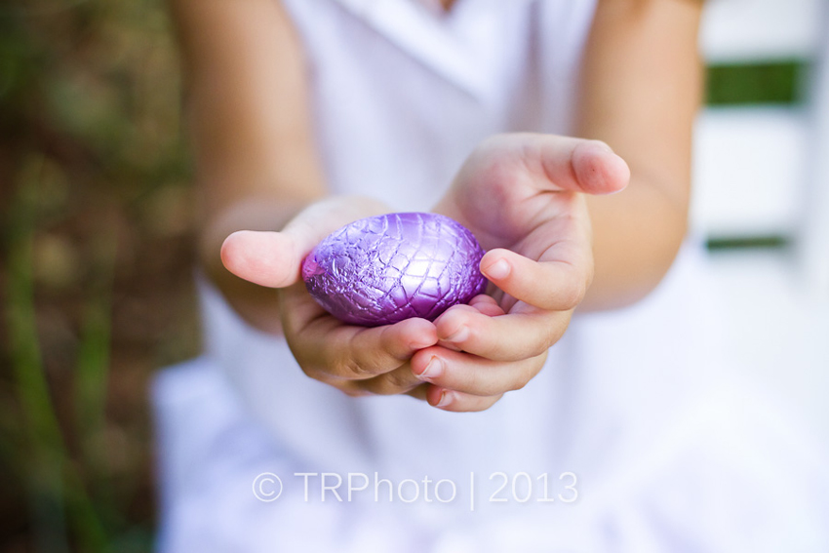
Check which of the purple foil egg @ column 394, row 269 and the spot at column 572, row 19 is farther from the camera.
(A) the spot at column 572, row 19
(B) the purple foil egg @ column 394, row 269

A

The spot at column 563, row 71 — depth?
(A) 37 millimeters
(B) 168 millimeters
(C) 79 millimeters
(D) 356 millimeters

D

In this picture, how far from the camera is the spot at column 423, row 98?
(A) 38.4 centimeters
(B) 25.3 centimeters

A

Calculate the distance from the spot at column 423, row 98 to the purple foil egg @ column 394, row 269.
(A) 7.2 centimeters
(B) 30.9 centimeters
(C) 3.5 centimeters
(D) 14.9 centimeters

D

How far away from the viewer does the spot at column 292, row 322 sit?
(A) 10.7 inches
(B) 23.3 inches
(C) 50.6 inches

A

